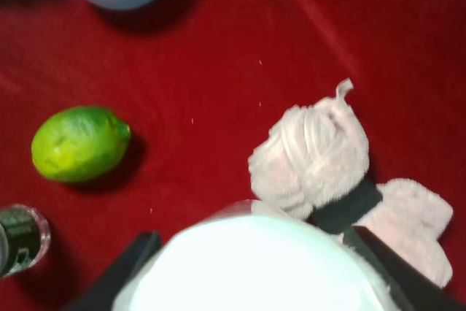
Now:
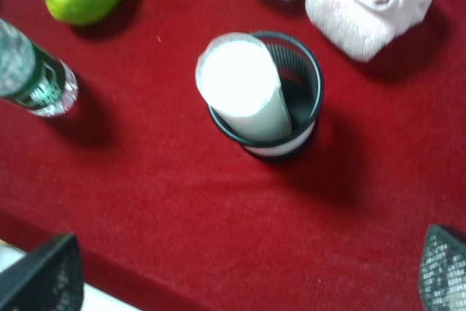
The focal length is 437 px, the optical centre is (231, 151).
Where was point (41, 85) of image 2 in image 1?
[11, 270]
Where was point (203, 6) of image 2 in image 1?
[205, 189]
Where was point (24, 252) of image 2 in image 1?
out of view
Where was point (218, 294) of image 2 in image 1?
out of view
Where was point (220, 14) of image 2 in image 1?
[221, 204]
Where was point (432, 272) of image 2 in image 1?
on the gripper
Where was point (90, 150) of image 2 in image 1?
out of view
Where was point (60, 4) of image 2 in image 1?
[48, 172]
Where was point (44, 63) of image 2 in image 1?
[18, 249]
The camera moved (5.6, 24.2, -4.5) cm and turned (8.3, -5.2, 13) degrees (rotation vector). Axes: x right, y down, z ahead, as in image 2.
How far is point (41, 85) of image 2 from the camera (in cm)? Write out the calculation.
Match in image 1: (11, 270)
Lens distortion: small
Without the rotation = (11, 270) rotated by (-8.3, 5.2, -13) degrees = (87, 379)
Shift in y = 379 - 85 = 294 px
Pixels from centre = 379 - 151 = 228 px
Depth = (focal length * move down - pixels from centre * move ahead) / shift = (437 * 24.2 - 228 * (-4.5)) / 294 = (10575.4 - (-1026)) / 294 = 11601.4 / 294 = 39.5 cm
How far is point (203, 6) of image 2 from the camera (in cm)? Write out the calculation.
Match in image 1: (205, 189)
Lens distortion: small
Without the rotation = (205, 189) rotated by (-8.3, 5.2, -13) degrees = (261, 254)
Shift in y = 254 - 6 = 248 px
Pixels from centre = 254 - 151 = 103 px
Depth = (focal length * move down - pixels from centre * move ahead) / shift = (437 * 24.2 - 103 * (-4.5)) / 248 = (10575.4 - (-463.5)) / 248 = 11038.9 / 248 = 44.5 cm
